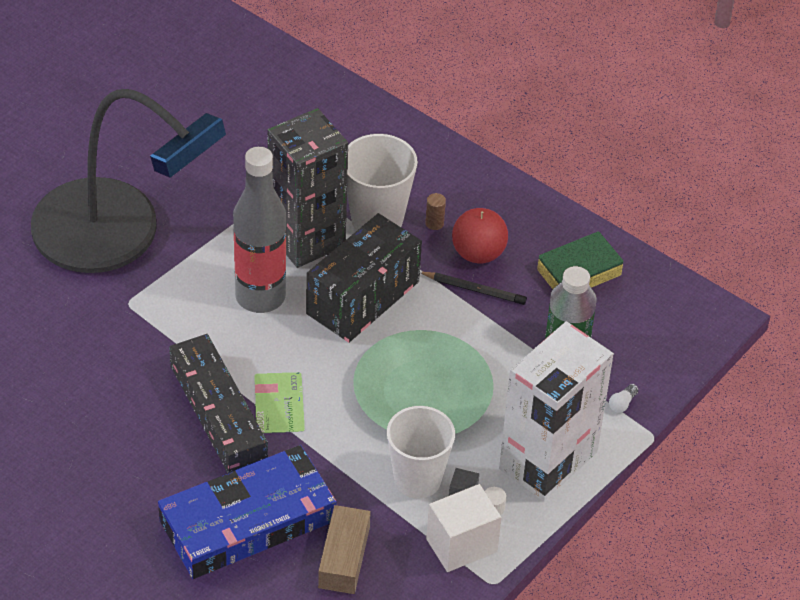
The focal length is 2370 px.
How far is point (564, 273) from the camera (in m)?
2.679
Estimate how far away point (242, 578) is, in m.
2.540
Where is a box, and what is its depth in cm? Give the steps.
Pixel: (246, 511)
Edge pixels: (171, 541), (322, 480)
Apparent size = √((322 − 171)² + (541 − 480)²) = 163 px
Real size ≈ 17.7 cm
Distance from the camera = focal length × real size ÷ apparent size = 2370 × 17.7 ÷ 163 = 257.4 cm
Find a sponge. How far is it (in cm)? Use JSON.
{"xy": [582, 256], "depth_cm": 283.0}
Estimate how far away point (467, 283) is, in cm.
281.7
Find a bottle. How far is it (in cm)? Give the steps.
Pixel: (259, 238)
Edge pixels: (234, 230), (285, 230)
Apparent size = 285 − 234 = 51 px
Real size ≈ 5.8 cm
Distance from the camera = focal length × real size ÷ apparent size = 2370 × 5.8 ÷ 51 = 269.5 cm
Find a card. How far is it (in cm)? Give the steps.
Pixel: (279, 402)
Edge pixels: (256, 403), (302, 401)
Apparent size = √((302 − 256)² + (403 − 401)²) = 46 px
Real size ≈ 5.2 cm
Distance from the camera = focal length × real size ÷ apparent size = 2370 × 5.2 ÷ 46 = 267.9 cm
